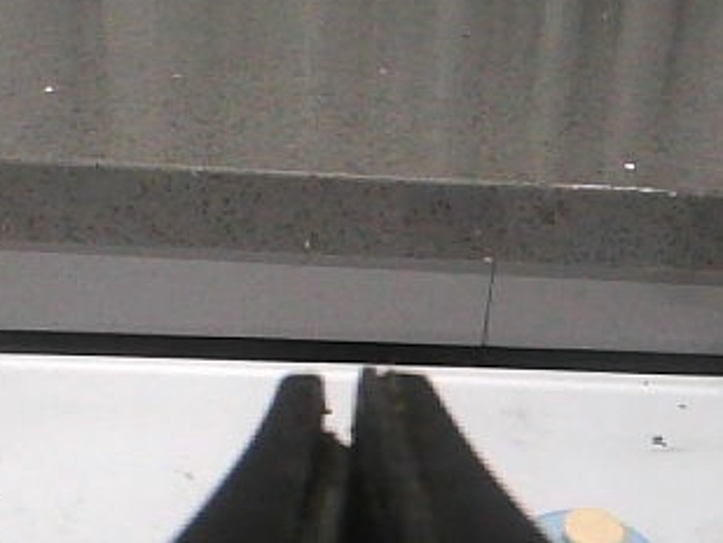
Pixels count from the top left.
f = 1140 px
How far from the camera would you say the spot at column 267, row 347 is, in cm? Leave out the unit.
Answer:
55.5
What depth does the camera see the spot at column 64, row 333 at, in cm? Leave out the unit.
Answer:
54.9
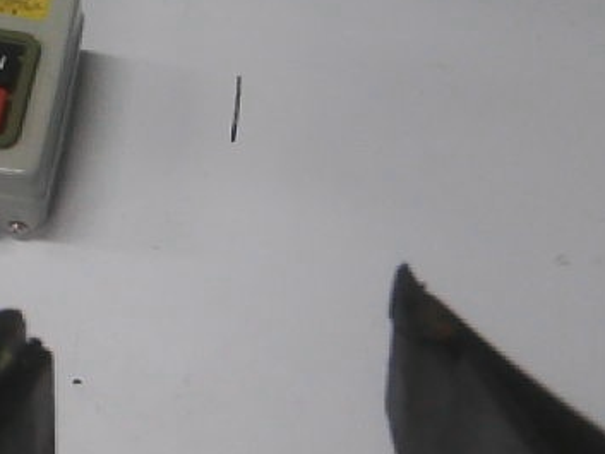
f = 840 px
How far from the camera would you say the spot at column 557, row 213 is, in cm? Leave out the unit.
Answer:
40.3
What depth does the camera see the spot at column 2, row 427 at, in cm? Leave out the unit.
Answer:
9.3
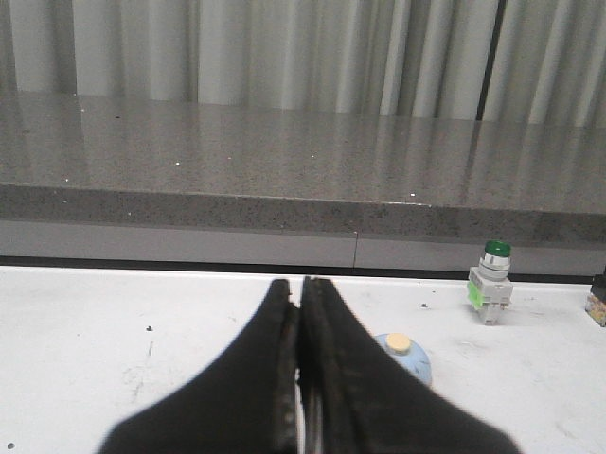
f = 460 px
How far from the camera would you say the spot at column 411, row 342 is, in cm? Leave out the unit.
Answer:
37.5
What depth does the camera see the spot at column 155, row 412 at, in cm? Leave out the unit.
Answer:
6.2
